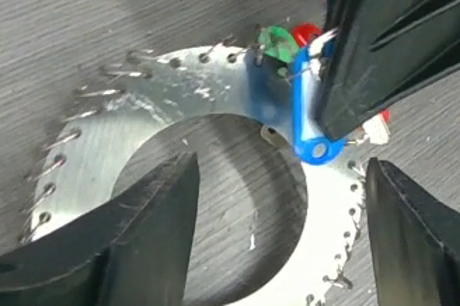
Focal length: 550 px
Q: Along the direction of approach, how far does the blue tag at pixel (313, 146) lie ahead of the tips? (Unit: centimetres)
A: ~4 centimetres
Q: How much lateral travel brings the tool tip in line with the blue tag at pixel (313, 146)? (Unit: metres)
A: 0.01 metres right
